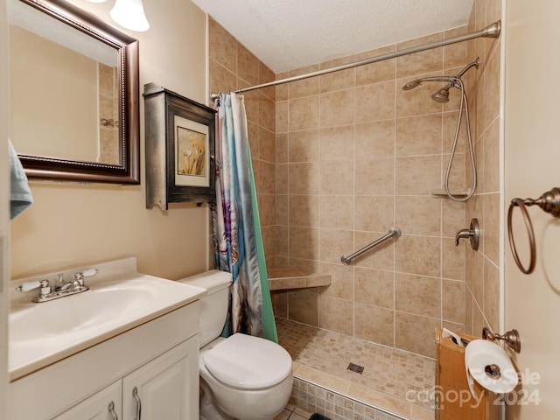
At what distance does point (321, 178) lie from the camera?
2189 mm

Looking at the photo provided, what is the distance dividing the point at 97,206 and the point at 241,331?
1091 mm

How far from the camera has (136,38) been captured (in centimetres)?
122

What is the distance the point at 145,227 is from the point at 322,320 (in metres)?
1.66

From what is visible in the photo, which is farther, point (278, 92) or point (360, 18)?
point (278, 92)

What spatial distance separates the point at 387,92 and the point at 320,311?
6.18ft

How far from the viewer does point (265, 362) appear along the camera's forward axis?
1229 mm

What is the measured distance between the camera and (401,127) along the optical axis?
188 cm

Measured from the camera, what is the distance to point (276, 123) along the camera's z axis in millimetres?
2391

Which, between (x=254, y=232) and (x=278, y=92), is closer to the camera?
(x=254, y=232)

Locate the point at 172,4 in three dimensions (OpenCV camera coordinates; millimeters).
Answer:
(-603, -1155, 1401)

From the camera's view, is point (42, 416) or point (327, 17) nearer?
point (42, 416)

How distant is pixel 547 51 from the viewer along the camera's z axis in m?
0.60

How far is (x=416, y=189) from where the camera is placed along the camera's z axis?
1.84 metres

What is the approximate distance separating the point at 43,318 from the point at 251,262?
37.9 inches

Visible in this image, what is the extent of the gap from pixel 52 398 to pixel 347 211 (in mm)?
1908

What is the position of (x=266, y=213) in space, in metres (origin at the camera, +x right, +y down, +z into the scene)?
(-0.12, 0.04, 2.27)

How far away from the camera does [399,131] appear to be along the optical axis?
188 centimetres

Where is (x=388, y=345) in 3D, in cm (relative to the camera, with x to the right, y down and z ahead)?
(85, 106, 196)

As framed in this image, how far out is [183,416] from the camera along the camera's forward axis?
0.98m

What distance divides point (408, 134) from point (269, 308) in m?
1.60

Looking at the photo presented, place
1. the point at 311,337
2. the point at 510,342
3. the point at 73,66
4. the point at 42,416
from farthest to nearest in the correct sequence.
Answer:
the point at 311,337, the point at 73,66, the point at 510,342, the point at 42,416

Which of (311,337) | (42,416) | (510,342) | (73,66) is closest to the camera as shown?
(42,416)
